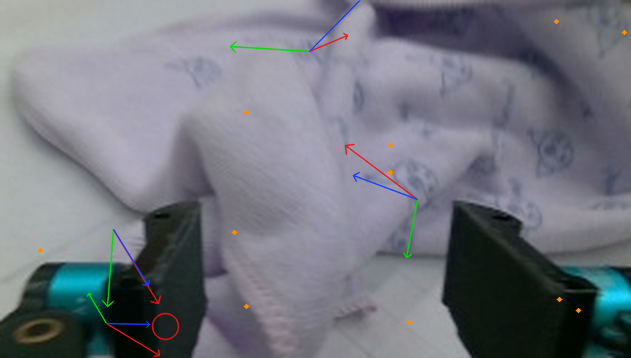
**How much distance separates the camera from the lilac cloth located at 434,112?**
225 mm.

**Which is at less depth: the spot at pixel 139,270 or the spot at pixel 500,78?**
The spot at pixel 139,270.

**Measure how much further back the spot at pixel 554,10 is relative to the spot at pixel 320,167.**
110 mm.

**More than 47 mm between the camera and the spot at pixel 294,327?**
Yes.

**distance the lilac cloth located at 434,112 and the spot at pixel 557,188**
68 mm.

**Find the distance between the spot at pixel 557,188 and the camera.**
235 mm.

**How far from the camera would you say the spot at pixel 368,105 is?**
215 mm.

